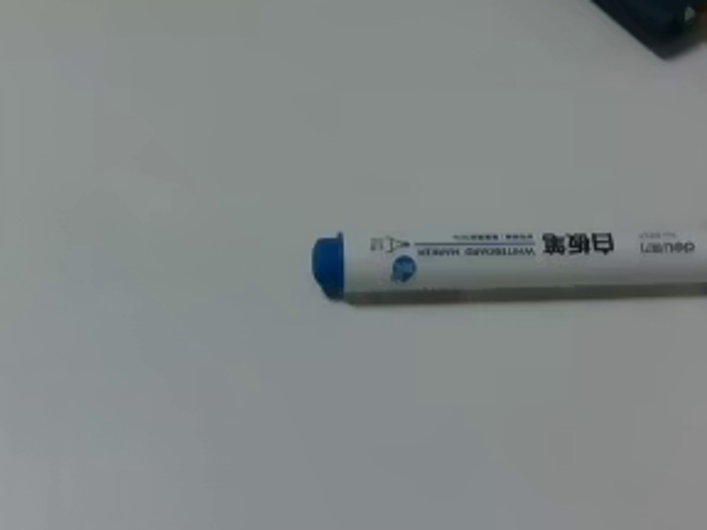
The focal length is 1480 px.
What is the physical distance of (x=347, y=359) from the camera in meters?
0.38

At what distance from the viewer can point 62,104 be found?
42.1cm

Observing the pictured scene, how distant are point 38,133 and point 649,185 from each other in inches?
6.73

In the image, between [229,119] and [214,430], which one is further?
[229,119]

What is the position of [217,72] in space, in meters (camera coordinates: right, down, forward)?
(-0.040, -0.056, 0.429)

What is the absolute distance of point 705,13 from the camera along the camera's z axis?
437mm

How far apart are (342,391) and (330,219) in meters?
0.05

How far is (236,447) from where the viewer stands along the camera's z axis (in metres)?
0.37

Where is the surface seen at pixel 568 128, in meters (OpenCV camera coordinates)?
(0.061, -0.039, 0.424)

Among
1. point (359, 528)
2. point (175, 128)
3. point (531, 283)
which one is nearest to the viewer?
point (359, 528)

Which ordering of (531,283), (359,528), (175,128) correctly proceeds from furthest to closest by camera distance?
(175,128), (531,283), (359,528)

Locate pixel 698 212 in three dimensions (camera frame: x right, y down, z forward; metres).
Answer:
(0.094, -0.015, 0.412)

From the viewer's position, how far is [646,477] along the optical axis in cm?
37.0

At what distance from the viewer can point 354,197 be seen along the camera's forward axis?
40.8cm

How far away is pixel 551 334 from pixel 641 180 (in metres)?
0.06

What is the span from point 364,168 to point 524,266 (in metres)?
0.06

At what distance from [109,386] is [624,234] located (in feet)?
0.45

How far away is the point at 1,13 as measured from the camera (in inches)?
17.23

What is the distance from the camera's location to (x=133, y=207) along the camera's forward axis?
0.40 meters

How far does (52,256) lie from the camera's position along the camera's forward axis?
0.39m

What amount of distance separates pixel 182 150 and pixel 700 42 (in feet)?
0.51

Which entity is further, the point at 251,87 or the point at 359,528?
the point at 251,87

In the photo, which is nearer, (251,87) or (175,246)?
(175,246)
